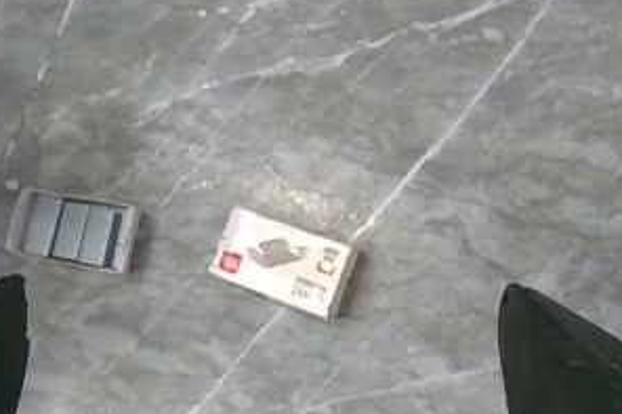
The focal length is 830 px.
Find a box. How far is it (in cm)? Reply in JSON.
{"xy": [265, 257], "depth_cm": 33.9}
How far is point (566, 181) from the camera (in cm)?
33.2
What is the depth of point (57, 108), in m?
0.396
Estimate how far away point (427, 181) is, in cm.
34.6
